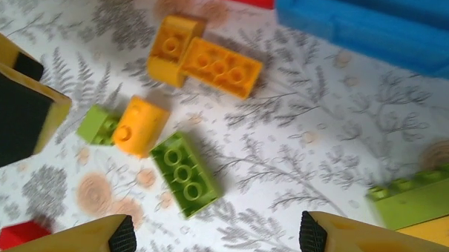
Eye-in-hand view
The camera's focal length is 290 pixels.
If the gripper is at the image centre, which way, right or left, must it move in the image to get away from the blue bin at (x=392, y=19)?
Left.
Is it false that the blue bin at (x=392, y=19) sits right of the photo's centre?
No.
